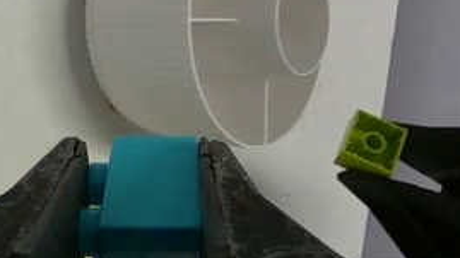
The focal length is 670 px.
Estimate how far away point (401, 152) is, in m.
0.419
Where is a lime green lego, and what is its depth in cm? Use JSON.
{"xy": [373, 142], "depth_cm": 40.6}
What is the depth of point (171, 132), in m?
0.390
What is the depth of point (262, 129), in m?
0.393
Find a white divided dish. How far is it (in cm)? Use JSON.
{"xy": [206, 0], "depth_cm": 37.4}
